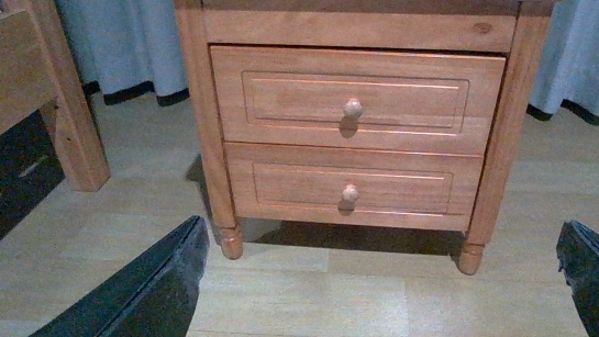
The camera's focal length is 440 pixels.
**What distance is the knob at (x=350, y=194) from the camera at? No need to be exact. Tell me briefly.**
24 inches.

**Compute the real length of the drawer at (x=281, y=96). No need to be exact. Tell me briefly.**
Around 14 inches, longest side.

